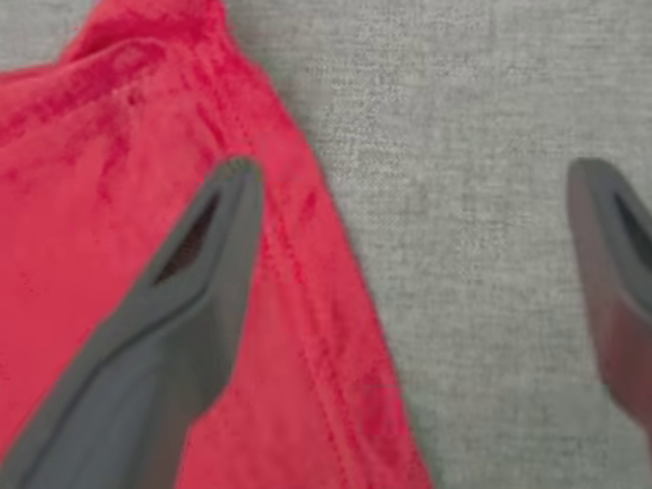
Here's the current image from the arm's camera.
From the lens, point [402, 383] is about one hundred seventy-four millimetres away.
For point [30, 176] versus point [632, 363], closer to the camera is point [632, 363].
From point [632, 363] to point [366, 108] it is one hundred thirteen millimetres.
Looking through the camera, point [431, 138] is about one hundred eighty-one millimetres away.
